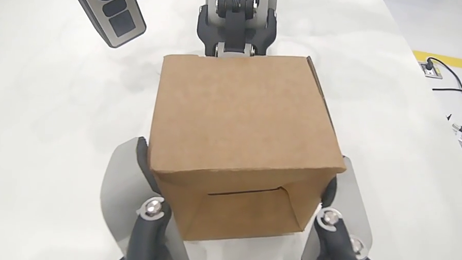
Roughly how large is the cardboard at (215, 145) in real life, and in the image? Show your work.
Actual size ≈ 7.8 cm
Edges: (149, 148), (337, 142)
Size in pixels = sqrt((337 - 149)^2 + (148 - 142)^2) = 188 px
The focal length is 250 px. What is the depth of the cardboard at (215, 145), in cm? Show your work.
Depth = focal length * actual size / size in pixels = 250 * 7.8 / 188 = 10.4 cm
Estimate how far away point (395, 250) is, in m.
0.169
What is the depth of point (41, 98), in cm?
21.6
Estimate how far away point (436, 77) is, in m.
1.294
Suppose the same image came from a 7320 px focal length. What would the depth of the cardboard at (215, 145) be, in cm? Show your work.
Depth = focal length * actual size / size in pixels = 7320 * 7.8 / 188 = 303.7 cm
